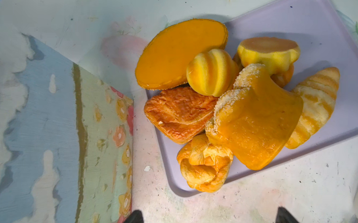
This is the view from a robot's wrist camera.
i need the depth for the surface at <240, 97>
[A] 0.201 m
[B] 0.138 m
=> A
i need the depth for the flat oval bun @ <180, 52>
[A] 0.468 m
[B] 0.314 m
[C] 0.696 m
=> B
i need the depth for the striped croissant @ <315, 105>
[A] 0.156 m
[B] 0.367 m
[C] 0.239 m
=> C
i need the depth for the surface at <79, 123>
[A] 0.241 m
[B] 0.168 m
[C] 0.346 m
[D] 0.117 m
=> A
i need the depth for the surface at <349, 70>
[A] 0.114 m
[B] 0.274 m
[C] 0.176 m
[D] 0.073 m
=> B
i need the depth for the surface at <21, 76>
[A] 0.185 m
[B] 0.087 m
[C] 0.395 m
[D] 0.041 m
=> A
